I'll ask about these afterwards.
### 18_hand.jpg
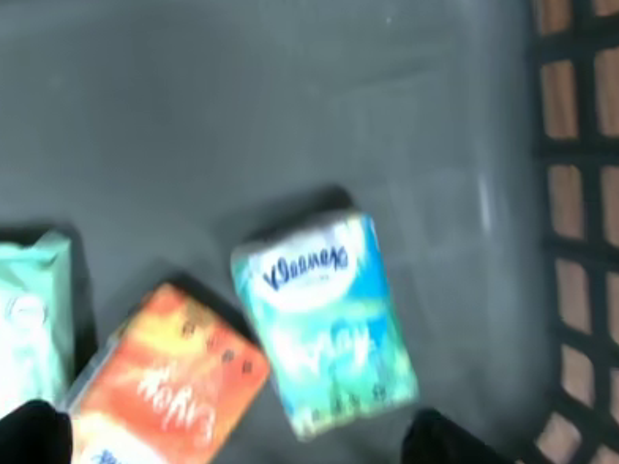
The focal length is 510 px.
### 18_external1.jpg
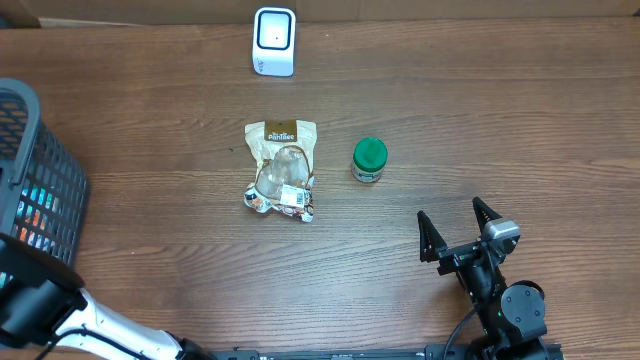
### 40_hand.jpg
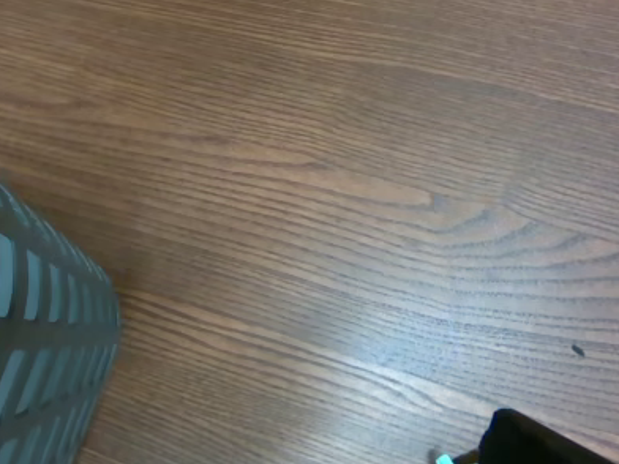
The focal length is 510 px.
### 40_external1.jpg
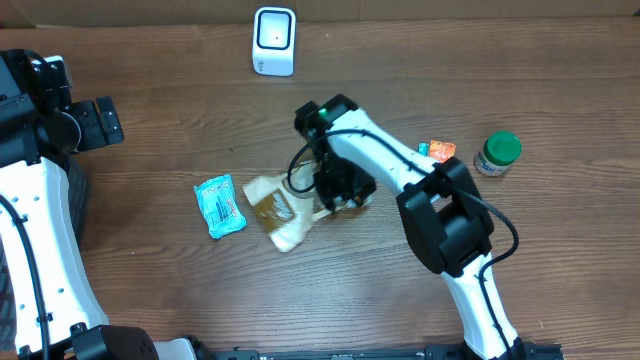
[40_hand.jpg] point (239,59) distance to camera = 15.2 inches
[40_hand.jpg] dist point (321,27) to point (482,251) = 7.9 inches
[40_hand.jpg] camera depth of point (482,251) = 14.3 inches
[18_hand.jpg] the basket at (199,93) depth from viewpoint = 7.5 inches
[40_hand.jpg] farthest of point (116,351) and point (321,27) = point (321,27)
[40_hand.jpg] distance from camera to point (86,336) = 9.4 inches
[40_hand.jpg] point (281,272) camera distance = 13.9 inches
